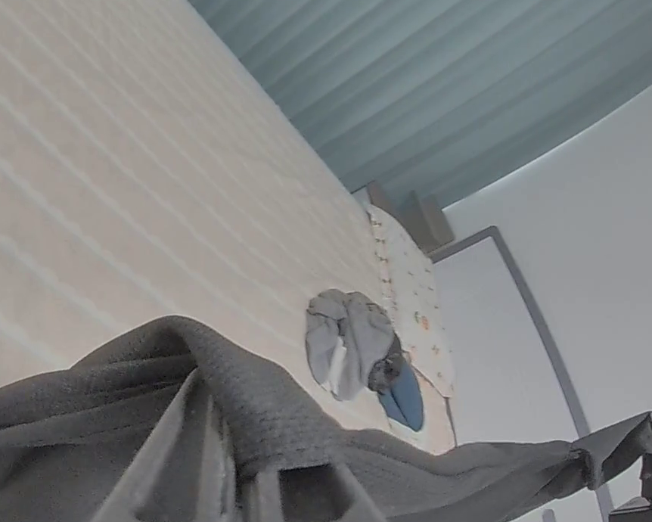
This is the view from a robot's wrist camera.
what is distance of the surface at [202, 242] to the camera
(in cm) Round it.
About 64 cm
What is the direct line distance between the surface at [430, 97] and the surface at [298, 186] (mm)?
About 923 mm
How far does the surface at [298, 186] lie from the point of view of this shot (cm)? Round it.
About 114 cm
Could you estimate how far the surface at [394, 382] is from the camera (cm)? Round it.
About 101 cm
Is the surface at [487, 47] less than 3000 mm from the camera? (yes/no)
Yes
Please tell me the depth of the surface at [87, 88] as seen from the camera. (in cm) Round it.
About 50 cm
